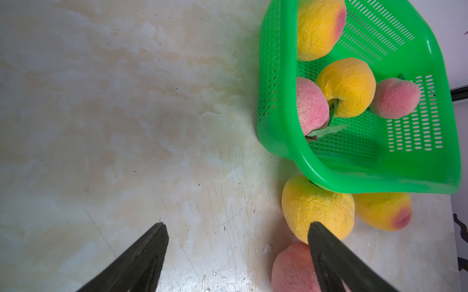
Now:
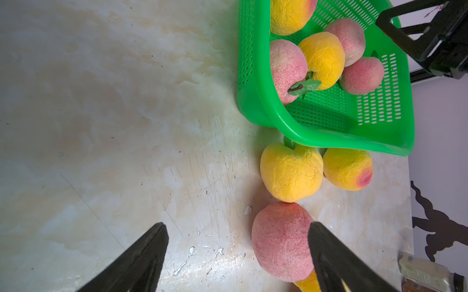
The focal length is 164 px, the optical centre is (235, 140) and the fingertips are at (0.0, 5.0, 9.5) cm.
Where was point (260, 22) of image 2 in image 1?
[288, 62]
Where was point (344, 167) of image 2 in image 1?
[376, 204]
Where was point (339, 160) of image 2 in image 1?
[370, 195]
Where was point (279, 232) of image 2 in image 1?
[305, 285]
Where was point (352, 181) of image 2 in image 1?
[386, 221]
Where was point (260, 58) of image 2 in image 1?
[286, 99]
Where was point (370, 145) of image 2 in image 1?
[407, 186]
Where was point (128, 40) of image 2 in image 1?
[155, 75]
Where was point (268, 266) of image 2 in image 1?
out of view
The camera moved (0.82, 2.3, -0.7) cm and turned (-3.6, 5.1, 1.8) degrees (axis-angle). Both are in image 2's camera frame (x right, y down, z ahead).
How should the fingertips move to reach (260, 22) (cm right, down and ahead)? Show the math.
In image 1: (288, 62)
Lens distortion: small, but non-square pixels can throw off triangulation
Depth ≈ 12.8 cm
Right of the camera ≈ 1.9 cm
Down from the camera ≈ -8.6 cm
Offset = (right, down, depth) - fingertips = (1.9, -8.6, 12.8) - (0.0, 5.0, 9.5) = (1.9, -13.6, 3.3) cm
If I closed now, would that point be between the fingertips? no
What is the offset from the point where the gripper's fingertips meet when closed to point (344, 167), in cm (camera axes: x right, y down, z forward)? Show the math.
In image 1: (376, 204)
Lens distortion: small, but non-square pixels can throw off triangulation
Depth ≈ 26.1 cm
Right of the camera ≈ 17.3 cm
Down from the camera ≈ 4.0 cm
Offset = (right, down, depth) - fingertips = (17.3, 4.0, 26.1) - (0.0, 5.0, 9.5) = (17.3, -1.0, 16.6) cm
If I closed now, would that point be between the fingertips? no
